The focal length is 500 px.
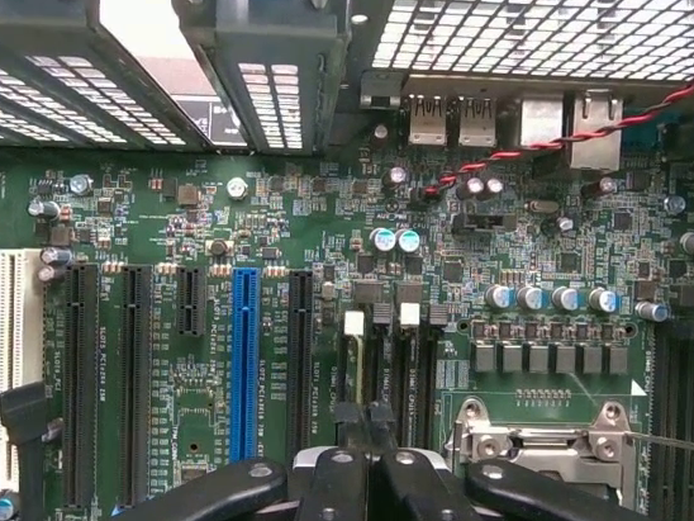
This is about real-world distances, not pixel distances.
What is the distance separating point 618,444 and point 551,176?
10.8 cm

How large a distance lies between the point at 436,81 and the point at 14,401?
177 millimetres

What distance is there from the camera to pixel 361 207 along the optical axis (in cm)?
19.3

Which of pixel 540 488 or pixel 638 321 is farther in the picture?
pixel 638 321

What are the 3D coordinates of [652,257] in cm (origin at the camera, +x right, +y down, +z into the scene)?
(12.2, -0.1, 20.2)

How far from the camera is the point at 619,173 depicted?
20.0 cm

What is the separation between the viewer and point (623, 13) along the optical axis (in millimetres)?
117

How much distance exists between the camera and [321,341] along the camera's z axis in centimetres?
19.3

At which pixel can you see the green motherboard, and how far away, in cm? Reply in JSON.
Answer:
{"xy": [214, 235], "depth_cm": 18.9}

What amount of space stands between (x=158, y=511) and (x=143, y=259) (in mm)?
122

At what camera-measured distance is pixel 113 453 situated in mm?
189

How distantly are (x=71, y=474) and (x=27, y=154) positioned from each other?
0.12 m

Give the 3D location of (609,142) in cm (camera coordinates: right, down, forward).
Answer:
(8.8, -4.0, 17.0)

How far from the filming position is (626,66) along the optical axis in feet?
0.49

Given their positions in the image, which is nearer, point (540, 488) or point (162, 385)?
point (540, 488)

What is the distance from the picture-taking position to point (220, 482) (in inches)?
3.63

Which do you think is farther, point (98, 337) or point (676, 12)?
point (98, 337)

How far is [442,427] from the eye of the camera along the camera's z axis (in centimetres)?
19.8
